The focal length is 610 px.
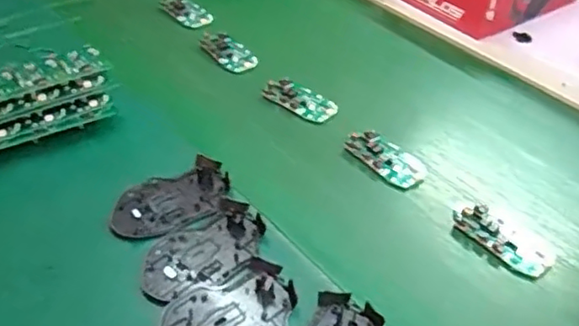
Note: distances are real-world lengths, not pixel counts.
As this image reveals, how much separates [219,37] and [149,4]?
167 millimetres

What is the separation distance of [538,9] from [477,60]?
128mm

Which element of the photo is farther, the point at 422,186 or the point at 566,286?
the point at 422,186

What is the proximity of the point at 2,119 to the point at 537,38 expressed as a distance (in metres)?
0.697

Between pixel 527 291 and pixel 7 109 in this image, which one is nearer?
pixel 527 291

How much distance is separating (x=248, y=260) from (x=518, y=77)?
1.583 feet

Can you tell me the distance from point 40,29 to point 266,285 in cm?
56.2

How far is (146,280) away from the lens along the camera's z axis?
1.722 feet

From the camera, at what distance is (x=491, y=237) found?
1.838 feet

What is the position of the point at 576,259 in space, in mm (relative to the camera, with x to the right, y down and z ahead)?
(262, 87, 551)

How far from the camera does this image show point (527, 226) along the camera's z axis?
22.90 inches

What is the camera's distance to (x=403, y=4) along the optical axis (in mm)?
916

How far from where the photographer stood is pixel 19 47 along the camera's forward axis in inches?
32.74

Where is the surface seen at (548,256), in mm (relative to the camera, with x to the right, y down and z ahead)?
(236, 85, 551)

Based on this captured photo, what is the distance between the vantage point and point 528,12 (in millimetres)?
864

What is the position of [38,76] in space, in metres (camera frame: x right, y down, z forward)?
(-0.271, -0.094, 0.666)

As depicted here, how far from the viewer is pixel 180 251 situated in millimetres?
549

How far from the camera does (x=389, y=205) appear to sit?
60.1 centimetres

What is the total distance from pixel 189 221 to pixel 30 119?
0.737 feet

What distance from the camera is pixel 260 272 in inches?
20.51
